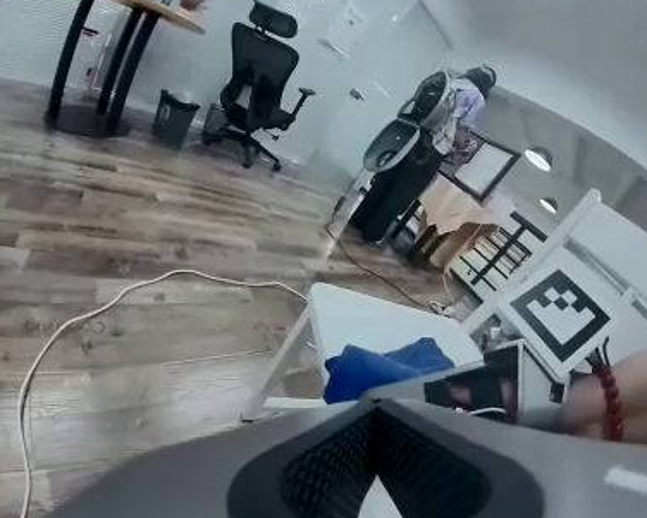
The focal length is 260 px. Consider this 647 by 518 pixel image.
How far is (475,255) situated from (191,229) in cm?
271.8

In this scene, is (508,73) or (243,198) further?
(508,73)

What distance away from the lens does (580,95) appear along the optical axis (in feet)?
5.433

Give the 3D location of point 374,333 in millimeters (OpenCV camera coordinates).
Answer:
(73, 110, 369)

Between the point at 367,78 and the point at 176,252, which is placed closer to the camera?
the point at 176,252

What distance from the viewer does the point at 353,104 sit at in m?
2.758

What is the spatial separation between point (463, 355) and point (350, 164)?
10.555 feet

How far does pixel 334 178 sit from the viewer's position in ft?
10.716

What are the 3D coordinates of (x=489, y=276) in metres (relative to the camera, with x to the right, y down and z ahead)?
(1.825, 0.179, 2.494)

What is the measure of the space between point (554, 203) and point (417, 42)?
12.627 feet

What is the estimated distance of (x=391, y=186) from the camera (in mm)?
1870

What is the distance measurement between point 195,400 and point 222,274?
486mm

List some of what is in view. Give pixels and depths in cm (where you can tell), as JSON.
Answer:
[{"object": "table", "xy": [133, 2]}, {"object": "office chair", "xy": [260, 80], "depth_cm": 160.9}, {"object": "cloth", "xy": [382, 365], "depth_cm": 20.3}]

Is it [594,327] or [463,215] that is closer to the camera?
[594,327]

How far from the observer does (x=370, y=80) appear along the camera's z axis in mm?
2629

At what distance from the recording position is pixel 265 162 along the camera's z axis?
7.789 ft

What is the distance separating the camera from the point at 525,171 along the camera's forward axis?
151.14 inches

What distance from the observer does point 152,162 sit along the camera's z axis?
4.384ft
